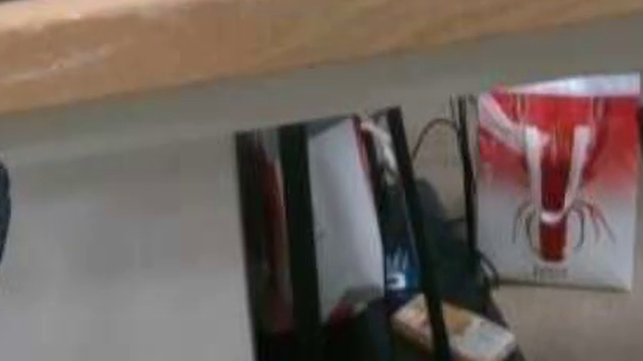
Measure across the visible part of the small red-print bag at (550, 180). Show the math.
Real span ≈ 28.7 cm
Endpoints: (476, 179), (639, 183)
Span in pixels = √((639 - 476)² + (183 - 179)²) = 163 px
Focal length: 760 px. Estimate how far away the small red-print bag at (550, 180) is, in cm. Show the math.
Distance from the camera = focal length · real span / span in pixels = 760 · 28.7 / 163 = 133.8 cm
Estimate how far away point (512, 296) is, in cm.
146.4
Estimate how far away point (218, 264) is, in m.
0.969
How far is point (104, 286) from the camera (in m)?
0.967
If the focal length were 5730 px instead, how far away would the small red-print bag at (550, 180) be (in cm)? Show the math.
Distance from the camera = focal length · real span / span in pixels = 5730 · 28.7 / 163 = 1008.9 cm
